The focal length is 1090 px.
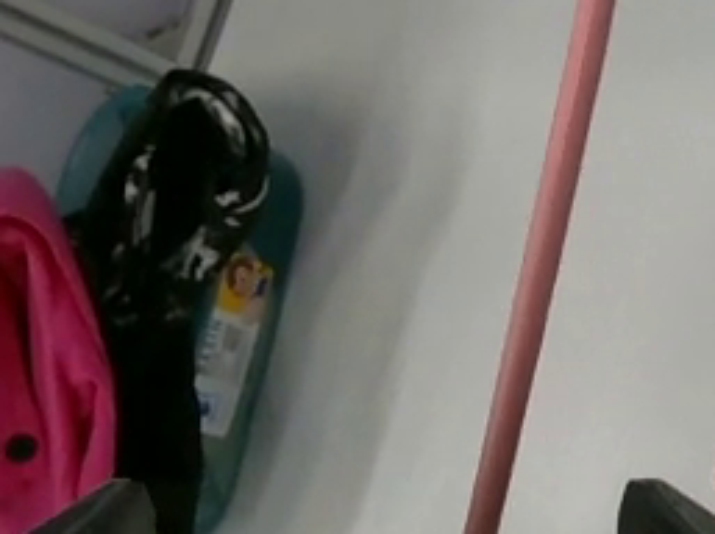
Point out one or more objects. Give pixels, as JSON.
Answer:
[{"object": "pink hanger wire", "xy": [552, 229]}]

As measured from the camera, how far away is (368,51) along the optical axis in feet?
2.66

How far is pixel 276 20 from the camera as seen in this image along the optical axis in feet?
2.98

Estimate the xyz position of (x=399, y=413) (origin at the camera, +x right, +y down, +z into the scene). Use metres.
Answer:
(0.027, 0.093, 0.686)

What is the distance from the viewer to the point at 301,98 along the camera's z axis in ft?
2.80

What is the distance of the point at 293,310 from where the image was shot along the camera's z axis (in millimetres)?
792

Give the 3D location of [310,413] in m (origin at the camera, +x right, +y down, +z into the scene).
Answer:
(-0.032, 0.101, 0.749)

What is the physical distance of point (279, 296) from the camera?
31.37 inches

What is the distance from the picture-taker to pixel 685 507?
0.13 meters

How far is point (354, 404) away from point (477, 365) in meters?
0.10

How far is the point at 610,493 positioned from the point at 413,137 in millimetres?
295

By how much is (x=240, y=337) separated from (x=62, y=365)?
0.469 feet

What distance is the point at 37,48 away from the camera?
35.42 inches

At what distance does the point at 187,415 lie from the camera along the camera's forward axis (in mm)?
698
